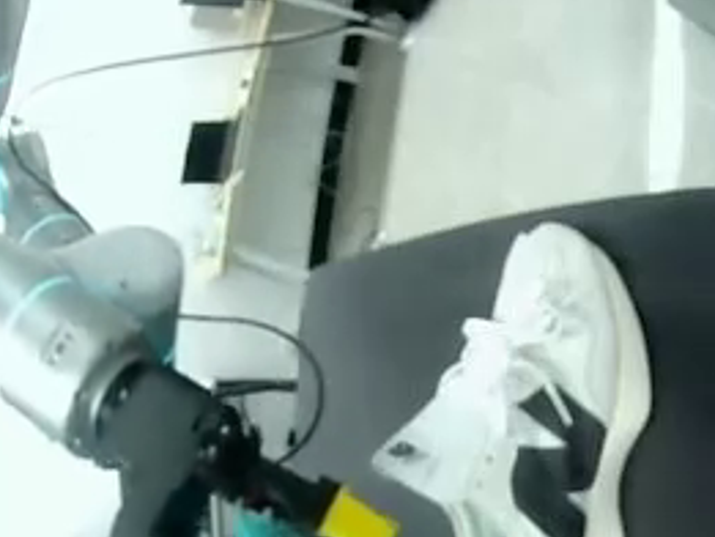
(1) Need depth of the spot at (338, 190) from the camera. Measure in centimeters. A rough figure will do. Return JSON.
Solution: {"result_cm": 356}
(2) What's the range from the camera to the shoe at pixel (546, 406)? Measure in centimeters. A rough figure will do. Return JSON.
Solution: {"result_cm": 32}
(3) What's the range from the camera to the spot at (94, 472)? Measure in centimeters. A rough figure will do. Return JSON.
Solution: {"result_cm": 293}
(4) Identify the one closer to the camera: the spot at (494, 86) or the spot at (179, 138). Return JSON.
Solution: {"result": "spot at (494, 86)"}
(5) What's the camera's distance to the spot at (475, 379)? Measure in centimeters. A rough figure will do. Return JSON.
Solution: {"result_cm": 34}
